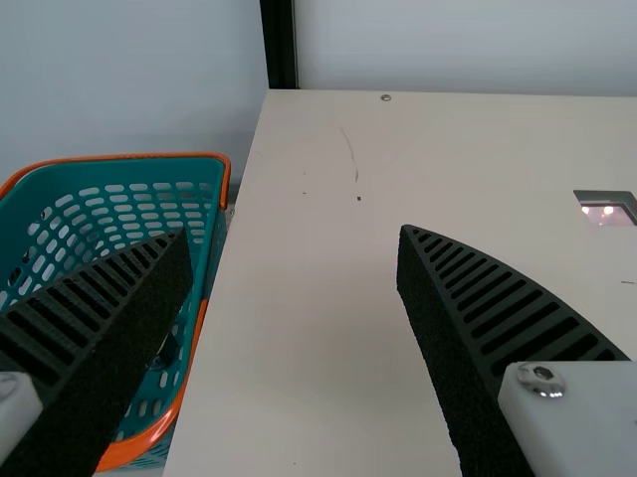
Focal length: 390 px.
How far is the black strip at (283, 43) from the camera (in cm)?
52.8
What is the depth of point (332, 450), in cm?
25.5
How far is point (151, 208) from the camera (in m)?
0.588
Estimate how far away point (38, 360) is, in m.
0.075
